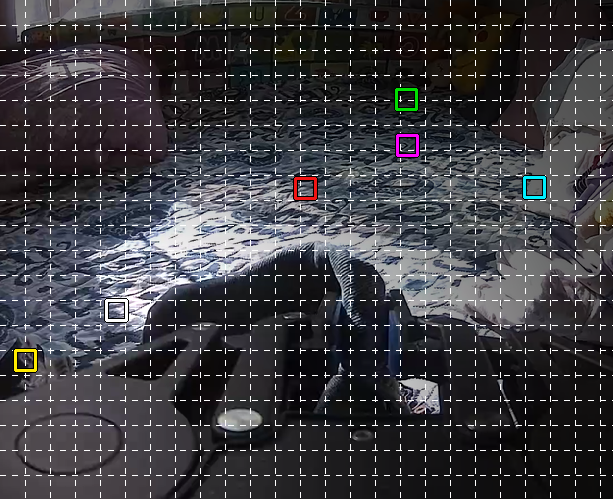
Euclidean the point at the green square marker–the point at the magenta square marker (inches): 19
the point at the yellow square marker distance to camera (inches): 16
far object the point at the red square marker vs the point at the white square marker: point at the red square marker
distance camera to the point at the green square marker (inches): 62
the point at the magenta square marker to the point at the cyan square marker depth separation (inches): 11
